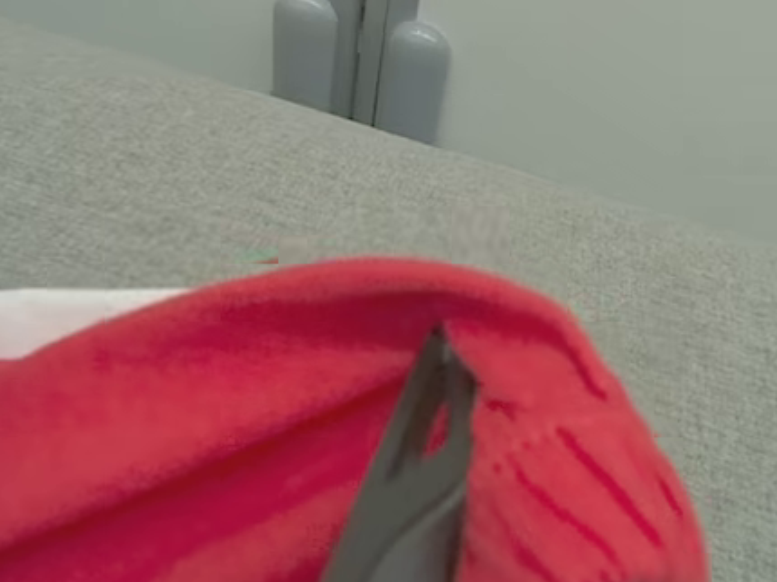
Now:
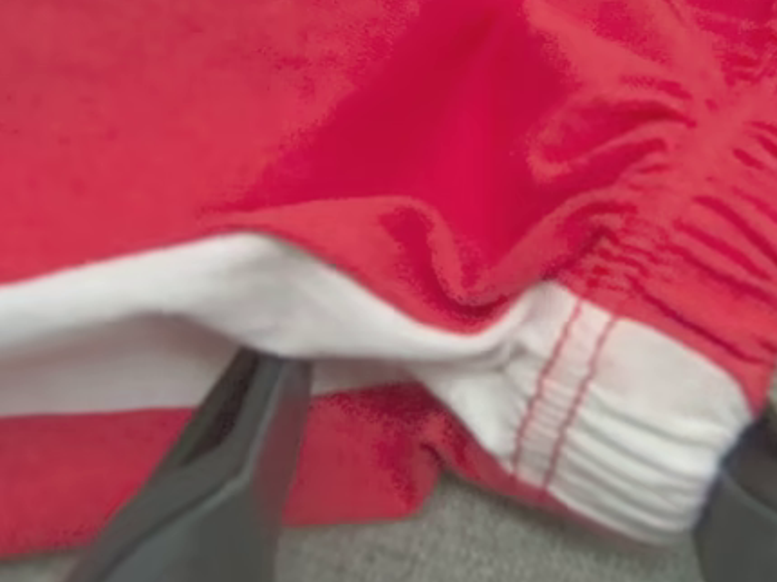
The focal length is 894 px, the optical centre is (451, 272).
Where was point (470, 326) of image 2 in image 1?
moved
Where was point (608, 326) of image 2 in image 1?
moved
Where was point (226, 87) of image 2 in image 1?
out of view
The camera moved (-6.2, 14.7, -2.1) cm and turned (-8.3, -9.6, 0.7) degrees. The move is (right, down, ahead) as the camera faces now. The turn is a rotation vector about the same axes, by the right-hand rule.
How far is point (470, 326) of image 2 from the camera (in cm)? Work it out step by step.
Same point in image 1: it moved, so can't triangulate
Depth ≈ 8.7 cm
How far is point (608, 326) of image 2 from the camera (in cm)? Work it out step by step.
Same point in image 1: it moved, so can't triangulate
Depth ≈ 8.5 cm
